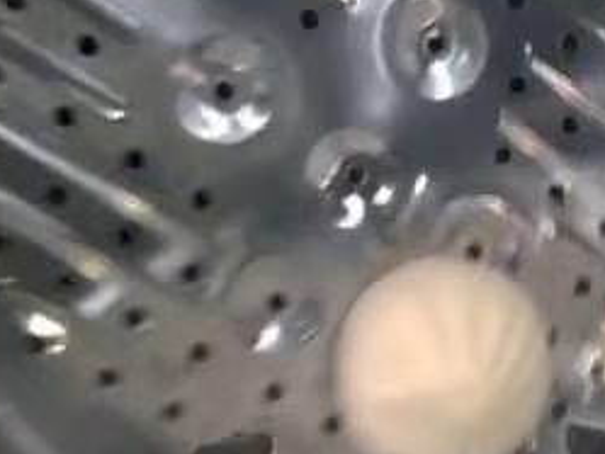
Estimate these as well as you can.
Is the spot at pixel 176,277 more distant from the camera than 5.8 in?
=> yes
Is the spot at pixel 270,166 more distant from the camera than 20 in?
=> no
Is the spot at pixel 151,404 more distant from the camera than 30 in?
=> no
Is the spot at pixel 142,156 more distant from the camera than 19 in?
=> no
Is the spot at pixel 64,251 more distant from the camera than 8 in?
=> yes
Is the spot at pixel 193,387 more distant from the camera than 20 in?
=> no
